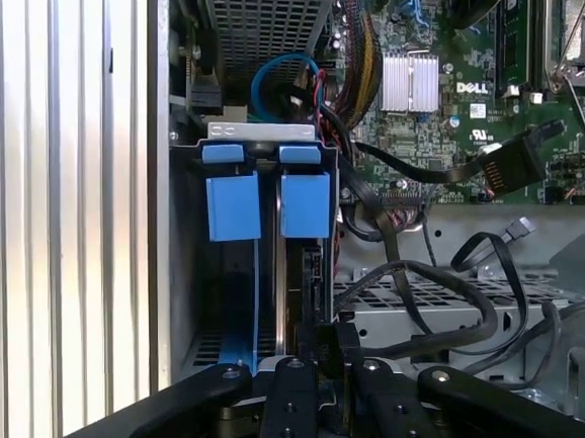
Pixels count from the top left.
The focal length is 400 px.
Tell which is farther away: the circuit board at <443, 119> or pixel <577, 418>. -> the circuit board at <443, 119>
